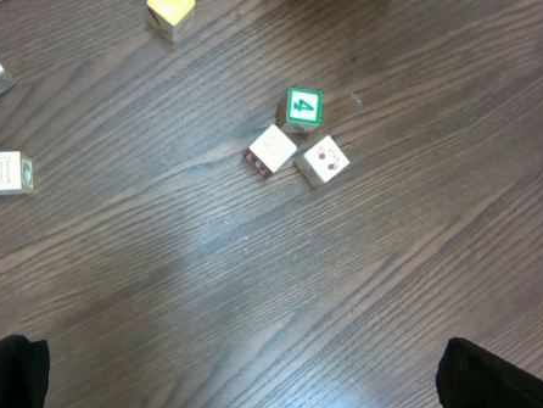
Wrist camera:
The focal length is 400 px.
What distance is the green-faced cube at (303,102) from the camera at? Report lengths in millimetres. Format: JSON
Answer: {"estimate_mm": 336}
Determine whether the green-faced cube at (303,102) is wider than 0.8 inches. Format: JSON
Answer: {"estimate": true}
